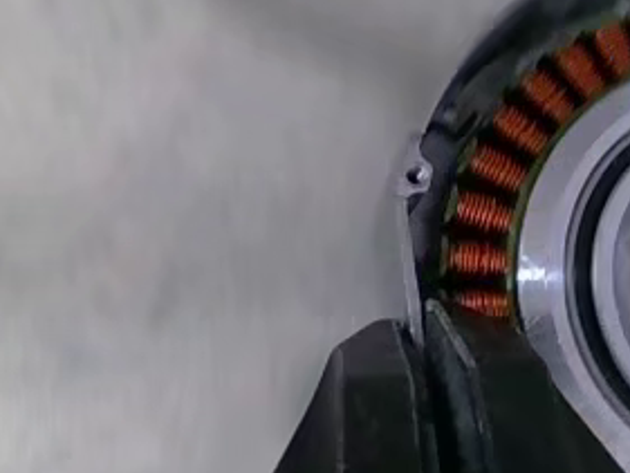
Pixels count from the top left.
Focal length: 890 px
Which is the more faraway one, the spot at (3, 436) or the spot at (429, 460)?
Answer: spot at (3, 436)
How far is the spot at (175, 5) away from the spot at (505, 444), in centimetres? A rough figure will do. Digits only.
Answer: 10
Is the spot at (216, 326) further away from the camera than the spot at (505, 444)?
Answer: Yes.
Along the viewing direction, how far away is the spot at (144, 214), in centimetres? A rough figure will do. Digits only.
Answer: 14
